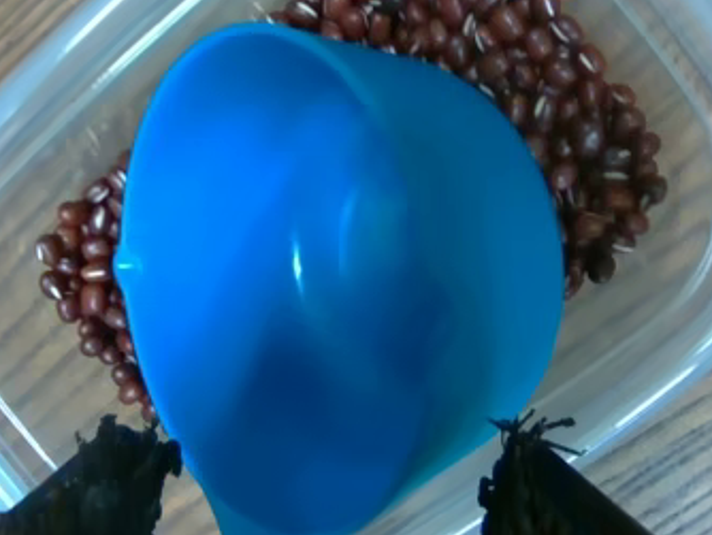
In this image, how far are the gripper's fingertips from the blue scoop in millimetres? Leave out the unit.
61
